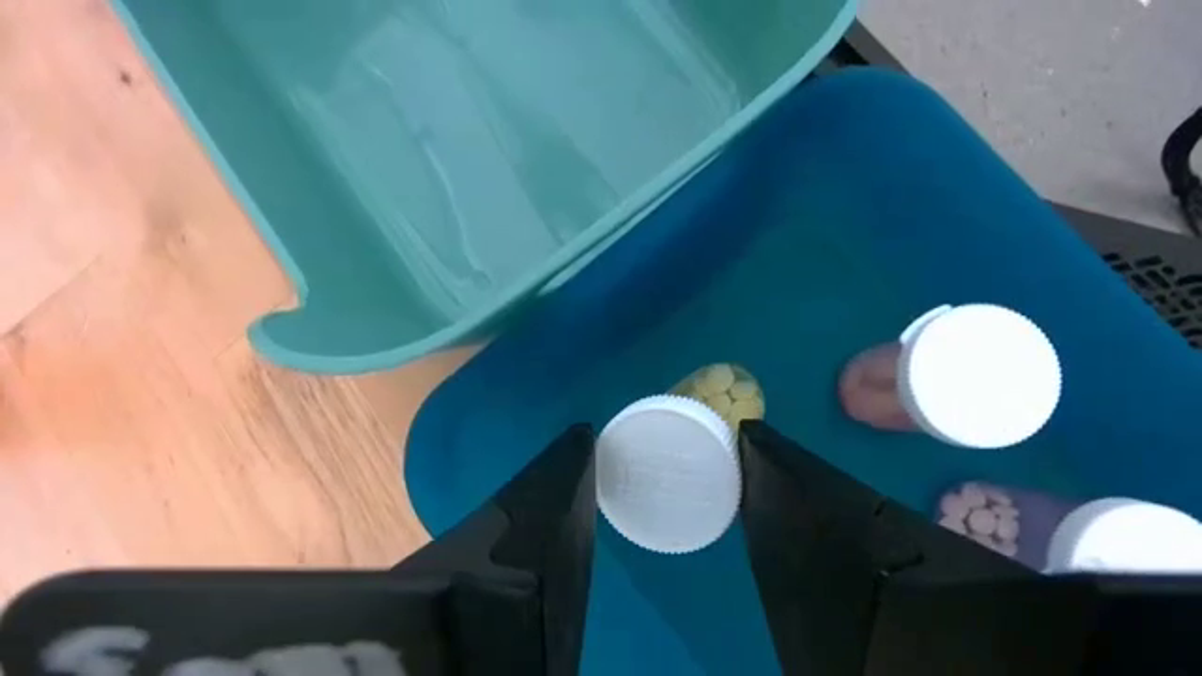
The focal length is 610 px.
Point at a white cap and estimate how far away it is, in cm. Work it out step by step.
Pixel: (669, 477)
Edge pixels: (668, 397), (668, 553)
Size in pixels = 553 - 397 = 156 px
Physical size ≈ 2.6 cm
Depth = focal length × physical size / size in pixels = 610 × 2.6 / 156 = 10.2 cm
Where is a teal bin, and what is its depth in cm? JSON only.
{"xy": [447, 138], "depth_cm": 19.2}
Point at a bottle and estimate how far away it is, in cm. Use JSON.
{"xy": [1112, 534], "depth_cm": 10.3}
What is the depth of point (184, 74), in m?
0.157
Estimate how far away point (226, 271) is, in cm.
20.0
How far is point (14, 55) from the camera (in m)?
0.220
